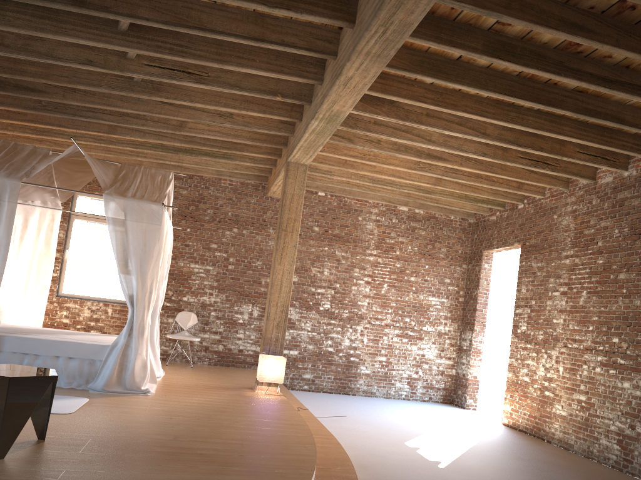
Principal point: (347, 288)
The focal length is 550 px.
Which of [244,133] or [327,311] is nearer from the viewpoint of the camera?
[244,133]

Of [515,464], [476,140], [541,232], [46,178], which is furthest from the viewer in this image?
[541,232]

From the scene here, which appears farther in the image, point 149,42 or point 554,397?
point 554,397

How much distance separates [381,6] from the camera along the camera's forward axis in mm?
3608

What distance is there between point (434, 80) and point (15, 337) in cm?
500

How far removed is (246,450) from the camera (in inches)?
163

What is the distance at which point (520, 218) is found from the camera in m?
9.37

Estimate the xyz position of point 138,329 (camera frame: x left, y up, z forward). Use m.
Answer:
(2.32, -0.46, 6.13)

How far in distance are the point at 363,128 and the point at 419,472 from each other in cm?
405

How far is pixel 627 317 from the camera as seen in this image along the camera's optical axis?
6.72m

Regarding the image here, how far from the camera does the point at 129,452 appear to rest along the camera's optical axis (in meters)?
3.74

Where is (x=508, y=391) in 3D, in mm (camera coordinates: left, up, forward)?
(-2624, -1695, 8996)

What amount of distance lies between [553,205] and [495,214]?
1.76 metres

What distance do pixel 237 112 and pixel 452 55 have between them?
263 cm

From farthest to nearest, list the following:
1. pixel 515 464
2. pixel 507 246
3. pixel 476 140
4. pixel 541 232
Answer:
pixel 507 246
pixel 541 232
pixel 476 140
pixel 515 464

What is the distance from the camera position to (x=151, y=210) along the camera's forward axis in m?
6.16

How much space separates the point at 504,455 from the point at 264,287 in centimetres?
519

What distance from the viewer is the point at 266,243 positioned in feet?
32.8

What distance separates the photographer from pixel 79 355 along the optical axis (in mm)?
5966

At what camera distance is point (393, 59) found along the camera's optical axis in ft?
16.5

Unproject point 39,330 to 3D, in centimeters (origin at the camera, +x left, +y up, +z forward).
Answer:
(374, -52, 669)

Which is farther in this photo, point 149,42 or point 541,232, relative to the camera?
point 541,232

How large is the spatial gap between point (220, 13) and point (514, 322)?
6555mm
